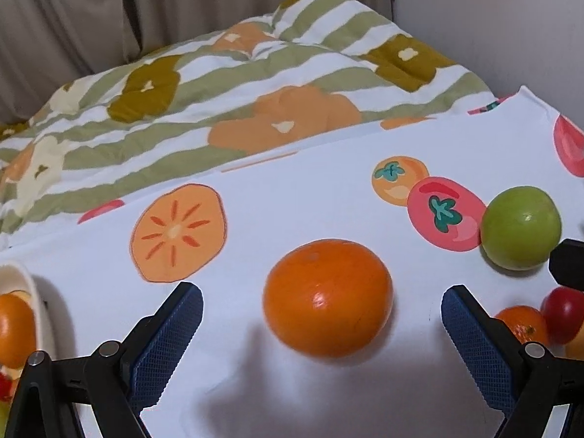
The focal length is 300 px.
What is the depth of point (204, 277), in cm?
17.6
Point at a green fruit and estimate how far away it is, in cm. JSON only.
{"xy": [521, 228], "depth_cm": 13.9}
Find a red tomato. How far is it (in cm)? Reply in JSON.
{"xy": [564, 314], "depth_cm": 12.0}
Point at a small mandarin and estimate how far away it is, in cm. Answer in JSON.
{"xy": [524, 326], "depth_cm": 11.4}
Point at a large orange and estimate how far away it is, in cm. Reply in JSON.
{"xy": [328, 296], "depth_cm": 11.9}
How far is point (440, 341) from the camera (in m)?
0.143
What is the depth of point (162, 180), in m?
0.489
